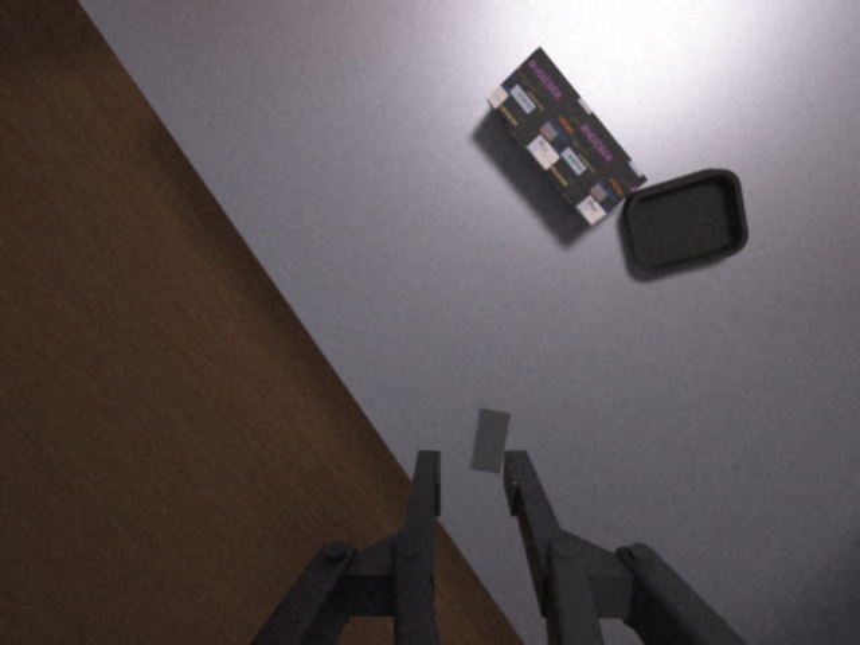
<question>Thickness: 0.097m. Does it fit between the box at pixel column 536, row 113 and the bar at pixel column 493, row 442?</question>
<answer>yes</answer>
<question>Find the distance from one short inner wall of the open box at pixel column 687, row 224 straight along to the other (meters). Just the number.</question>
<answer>0.073</answer>
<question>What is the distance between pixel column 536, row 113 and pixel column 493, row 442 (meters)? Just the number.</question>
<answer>0.305</answer>
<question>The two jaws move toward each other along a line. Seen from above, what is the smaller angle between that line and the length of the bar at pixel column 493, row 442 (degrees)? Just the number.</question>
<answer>83</answer>
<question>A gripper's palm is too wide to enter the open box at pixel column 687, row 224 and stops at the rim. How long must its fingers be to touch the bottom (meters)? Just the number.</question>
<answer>0.018</answer>
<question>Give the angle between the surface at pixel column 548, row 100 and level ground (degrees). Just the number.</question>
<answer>0</answer>
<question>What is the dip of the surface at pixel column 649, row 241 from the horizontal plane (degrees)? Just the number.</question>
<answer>0</answer>
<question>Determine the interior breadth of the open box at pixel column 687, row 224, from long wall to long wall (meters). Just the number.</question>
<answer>0.060</answer>
